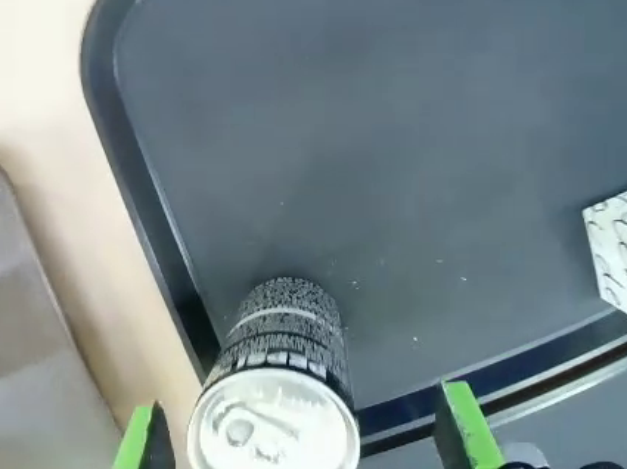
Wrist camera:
**Question:** Please determine how far apart point (x=9, y=210) and point (x=291, y=252) are. (in cm) Round it.
**Answer:** About 15 cm.

**Question:** Point (x=289, y=121) — depth? (in cm) Round it.
**Answer:** About 25 cm.

**Question:** What distance is point (x=9, y=210) from the camera at? (in cm) Round it.
**Answer:** About 25 cm.

**Question:** If you stretched a string from point (x=412, y=227) straight to point (x=289, y=121), how long would it be? (in cm) Round it.
**Answer:** About 8 cm.

